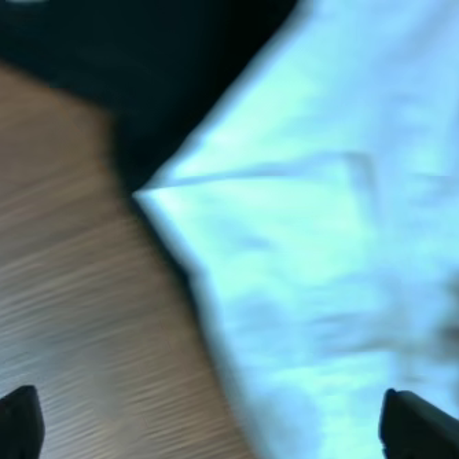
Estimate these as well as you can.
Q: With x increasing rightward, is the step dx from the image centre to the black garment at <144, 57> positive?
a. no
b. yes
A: a
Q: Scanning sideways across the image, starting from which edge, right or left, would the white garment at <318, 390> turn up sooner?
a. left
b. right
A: b
